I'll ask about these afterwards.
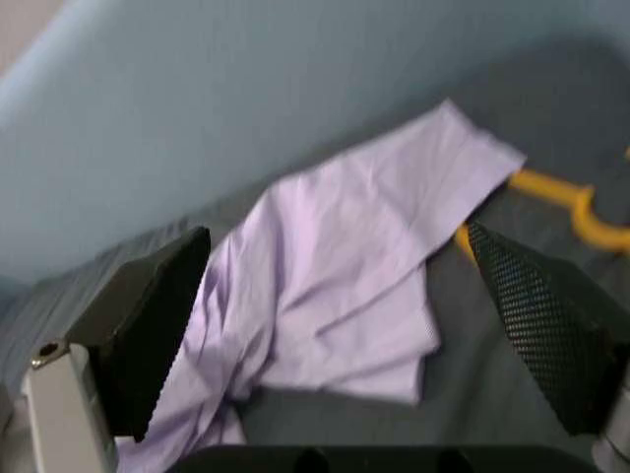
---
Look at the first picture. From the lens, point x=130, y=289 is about 85 mm away.
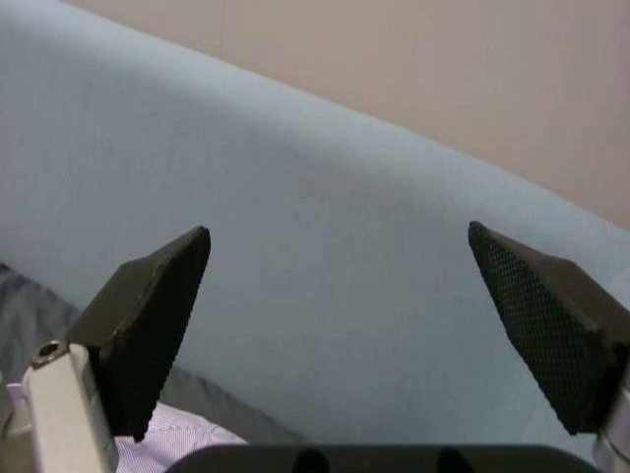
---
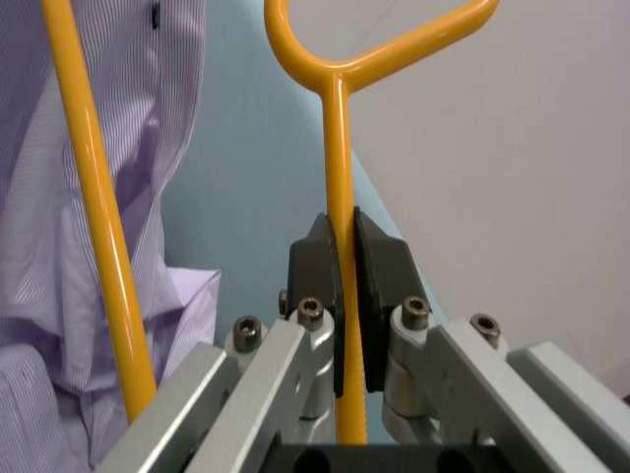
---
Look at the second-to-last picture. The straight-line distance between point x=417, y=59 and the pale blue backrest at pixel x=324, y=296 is 293 mm.
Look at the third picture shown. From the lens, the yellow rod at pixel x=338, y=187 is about 135 mm away.
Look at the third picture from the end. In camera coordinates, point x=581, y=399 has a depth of 75 mm.
